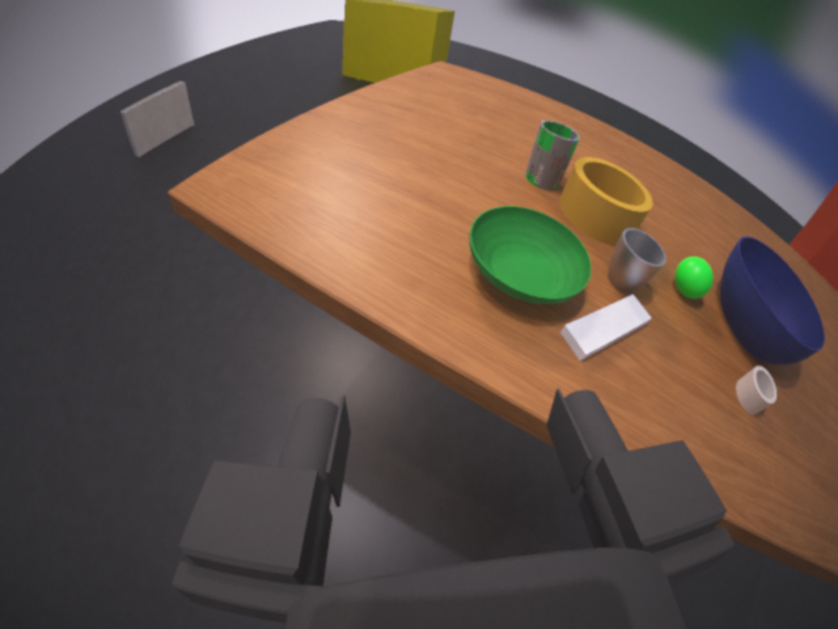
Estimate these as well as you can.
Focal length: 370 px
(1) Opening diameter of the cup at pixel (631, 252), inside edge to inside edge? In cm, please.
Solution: 4.2
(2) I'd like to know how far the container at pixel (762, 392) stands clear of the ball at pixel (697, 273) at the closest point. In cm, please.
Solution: 9.1
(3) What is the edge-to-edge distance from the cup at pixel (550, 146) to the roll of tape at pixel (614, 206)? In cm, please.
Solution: 0.8
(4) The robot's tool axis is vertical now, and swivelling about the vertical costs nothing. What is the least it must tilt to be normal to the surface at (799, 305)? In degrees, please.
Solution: 80
